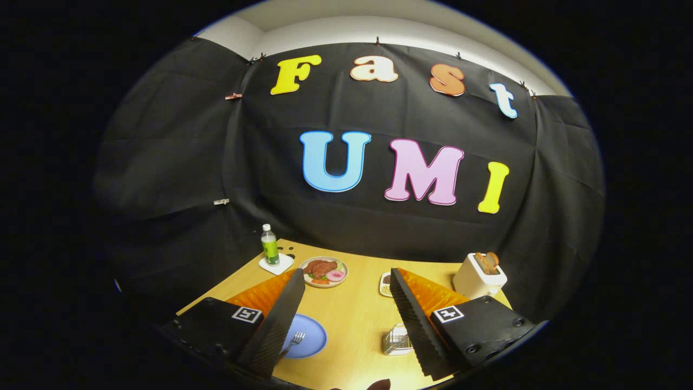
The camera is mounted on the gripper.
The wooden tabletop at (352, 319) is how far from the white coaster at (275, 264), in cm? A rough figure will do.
It's about 43 cm.

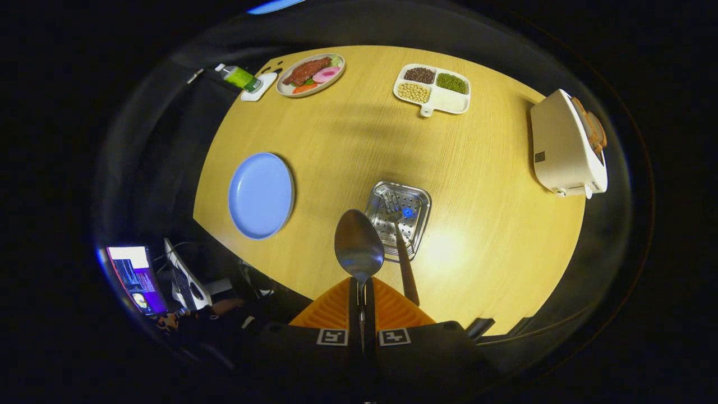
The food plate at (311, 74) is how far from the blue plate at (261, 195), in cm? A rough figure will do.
It's about 39 cm.

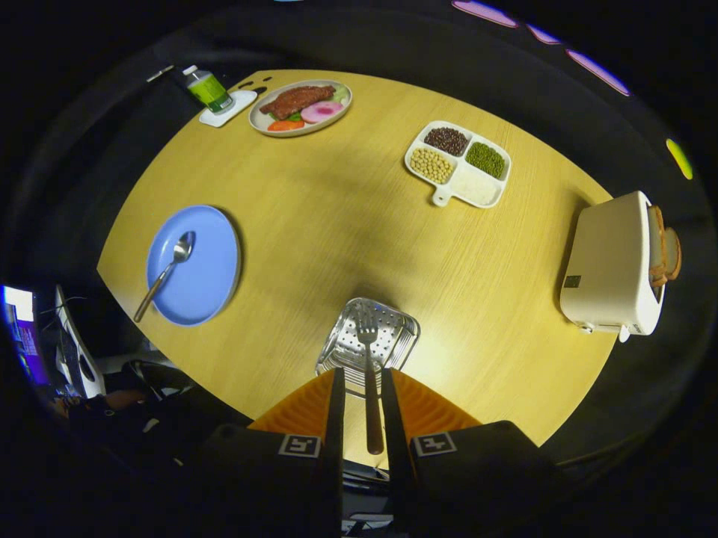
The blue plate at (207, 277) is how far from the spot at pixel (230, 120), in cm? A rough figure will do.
It's about 42 cm.

